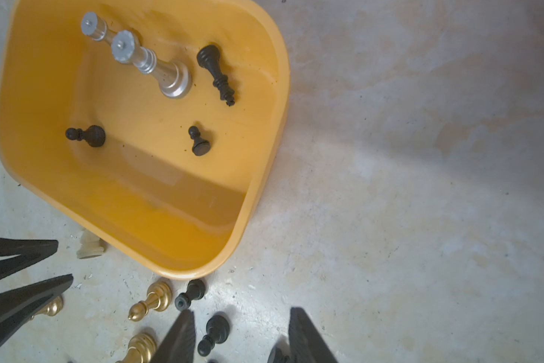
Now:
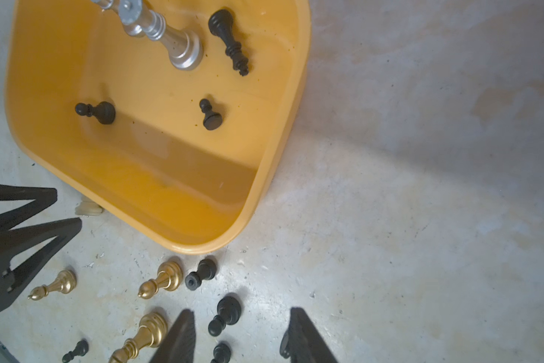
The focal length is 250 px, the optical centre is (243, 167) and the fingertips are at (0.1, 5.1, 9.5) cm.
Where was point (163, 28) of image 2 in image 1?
[154, 63]
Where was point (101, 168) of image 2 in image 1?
[90, 191]
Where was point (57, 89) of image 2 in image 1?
[47, 113]
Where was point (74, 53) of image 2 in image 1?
[65, 79]
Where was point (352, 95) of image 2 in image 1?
[330, 126]
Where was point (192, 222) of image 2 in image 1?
[183, 247]
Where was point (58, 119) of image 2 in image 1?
[48, 142]
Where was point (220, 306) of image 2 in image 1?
[209, 325]
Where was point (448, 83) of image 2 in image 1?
[413, 118]
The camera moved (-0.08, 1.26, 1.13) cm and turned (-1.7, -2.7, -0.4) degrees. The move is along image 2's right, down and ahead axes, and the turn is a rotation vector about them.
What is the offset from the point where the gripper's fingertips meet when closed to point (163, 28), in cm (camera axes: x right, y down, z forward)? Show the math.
Same point in image 1: (154, 63)
Lens distortion: small
With the camera's turn undone = (154, 63) rotated by (1.7, 2.7, 0.4) degrees = (167, 55)
Disparity in y = 55 - 28 = 27 px
Pixels from centre = 55 - 167 = -112 px
Depth = (focal length * move down - pixels from centre * move ahead) / disparity = (250 * 1.26 - (-112) * 1.13) / 27 = (315 - (-126.56)) / 27 = 441.56 / 27 = 16.4 cm
Right of the camera ≈ -5.2 cm
Down from the camera ≈ -8.5 cm
From the fingertips = (right, down, depth) - fingertips = (-5.2, -8.5, 16.4) - (0.1, 5.1, 9.5) = (-5.3, -13.6, 6.9) cm
Is that point where the fingertips would close? no
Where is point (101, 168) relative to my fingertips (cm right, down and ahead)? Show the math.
Same point in image 1: (90, 191)
Lens distortion: small
With the camera's turn undone = (90, 191) rotated by (1.7, 2.7, 0.4) degrees = (106, 182)
Disparity in y = 182 - 168 = 14 px
Pixels from centre = 182 - 167 = 15 px
Depth = (focal length * move down - pixels from centre * move ahead) / disparity = (250 * 1.26 - 15 * 1.13) / 14 = (315 - 16.95) / 14 = 298.05 / 14 = 21.3 cm
Right of the camera = (x - centre x) * depth / focal length = (101 - 243) * 21.3 / 250 = -12.1 cm
Down from the camera = (y - centre y) * depth / focal length = (168 - 167) * 21.3 / 250 = 0.1 cm
From the fingertips = (right, down, depth) - fingertips = (-12.1, 0.1, 21.3) - (0.1, 5.1, 9.5) = (-12.2, -5.0, 11.8) cm
Is that point where the fingertips would close? no
